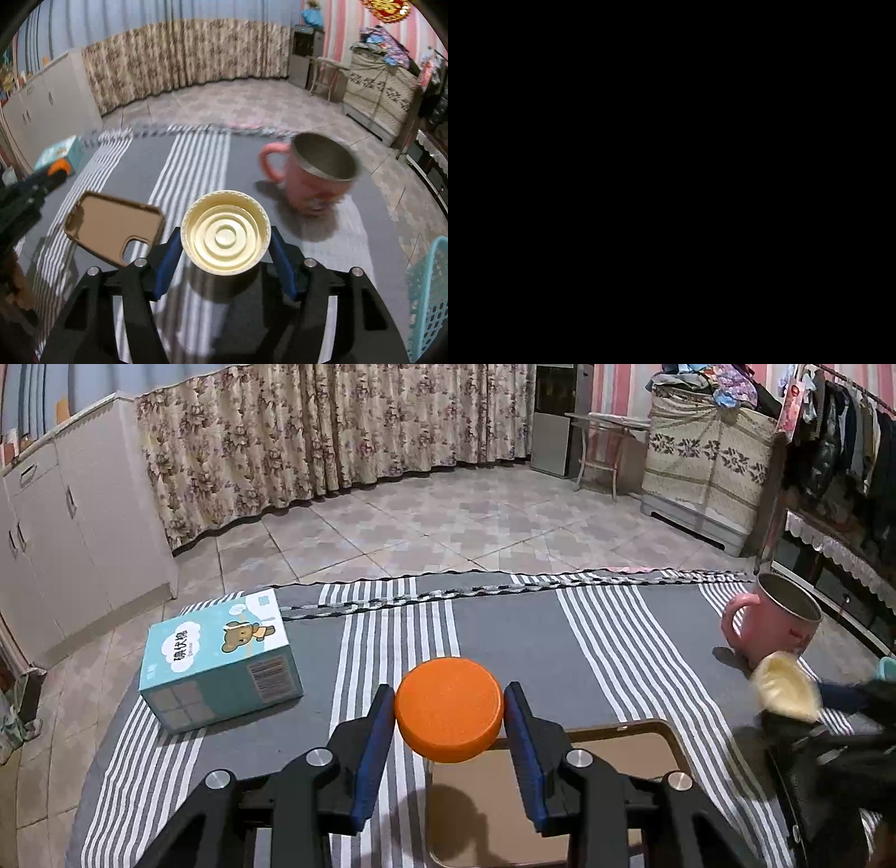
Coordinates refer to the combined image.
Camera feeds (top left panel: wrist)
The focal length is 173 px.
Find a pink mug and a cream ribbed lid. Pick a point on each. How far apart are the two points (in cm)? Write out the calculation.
Pink mug: pixel (316, 182), depth ≈ 13.2 cm
Cream ribbed lid: pixel (225, 246), depth ≈ 10.5 cm
Gap across the image ≈ 8.8 cm
Depth gap = 13.2 - 10.5 = 2.7 cm
Distance = √(gap across the image² + depth gap²) = √(8.8² + 2.7²) = 9.2 cm
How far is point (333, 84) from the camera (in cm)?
168.7
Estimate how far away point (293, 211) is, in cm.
18.2
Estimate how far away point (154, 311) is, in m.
0.112
